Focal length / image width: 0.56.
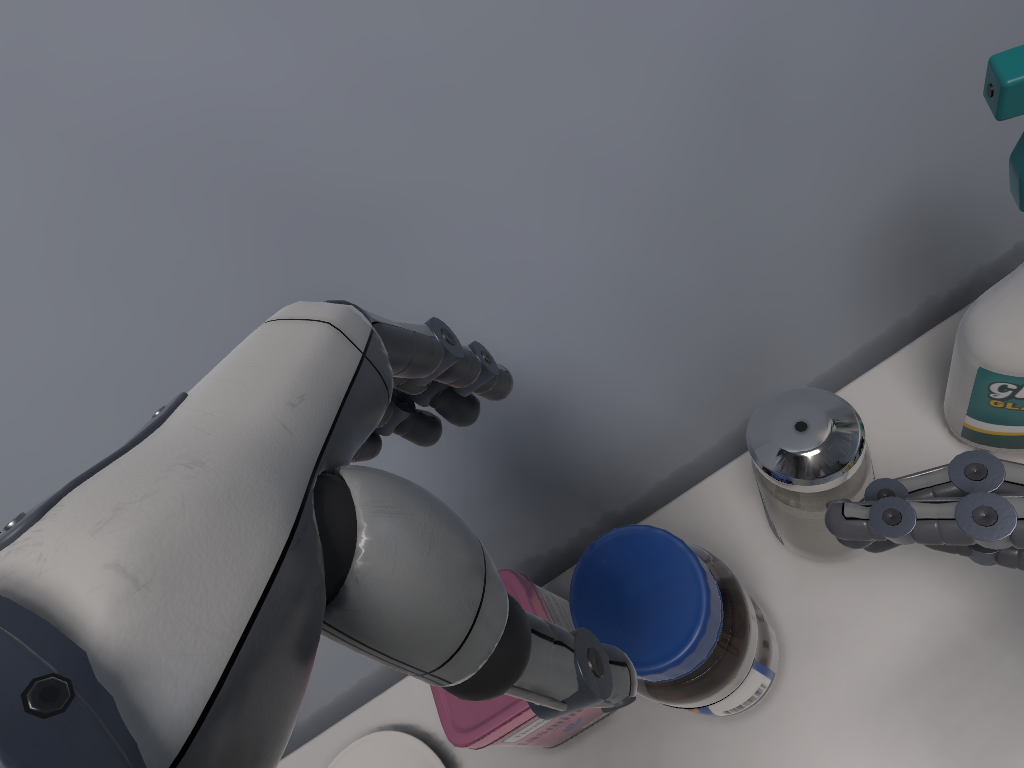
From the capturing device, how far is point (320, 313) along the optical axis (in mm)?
128

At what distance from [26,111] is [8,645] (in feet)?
0.550

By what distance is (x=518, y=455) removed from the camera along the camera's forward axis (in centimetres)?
36.0

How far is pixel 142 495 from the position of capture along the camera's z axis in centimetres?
7.5

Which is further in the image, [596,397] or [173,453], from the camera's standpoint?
[596,397]

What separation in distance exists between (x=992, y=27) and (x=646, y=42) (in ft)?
0.610

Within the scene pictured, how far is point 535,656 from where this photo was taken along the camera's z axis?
0.419 feet

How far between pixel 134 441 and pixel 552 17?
18.2cm

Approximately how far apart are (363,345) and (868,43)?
10.24 inches

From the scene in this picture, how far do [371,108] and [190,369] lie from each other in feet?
0.405

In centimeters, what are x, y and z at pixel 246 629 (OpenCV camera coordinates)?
(-3.2, 3.0, 7.2)

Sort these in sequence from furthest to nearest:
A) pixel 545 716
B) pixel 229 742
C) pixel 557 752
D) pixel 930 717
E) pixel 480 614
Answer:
pixel 557 752 → pixel 930 717 → pixel 545 716 → pixel 480 614 → pixel 229 742

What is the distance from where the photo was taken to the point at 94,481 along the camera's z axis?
79 millimetres

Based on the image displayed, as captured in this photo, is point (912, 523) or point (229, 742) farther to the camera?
point (912, 523)

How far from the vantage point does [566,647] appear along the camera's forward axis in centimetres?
13.6

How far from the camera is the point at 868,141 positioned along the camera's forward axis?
292 millimetres

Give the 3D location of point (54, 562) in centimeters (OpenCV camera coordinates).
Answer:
(-5.2, 2.0, 6.8)

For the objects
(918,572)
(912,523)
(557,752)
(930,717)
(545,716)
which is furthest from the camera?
(557,752)

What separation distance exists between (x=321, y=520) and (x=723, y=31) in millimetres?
230

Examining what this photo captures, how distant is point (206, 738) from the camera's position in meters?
0.064

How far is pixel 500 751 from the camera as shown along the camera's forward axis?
16.47 inches

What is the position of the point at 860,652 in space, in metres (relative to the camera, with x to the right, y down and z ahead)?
(0.205, 0.158, 0.349)
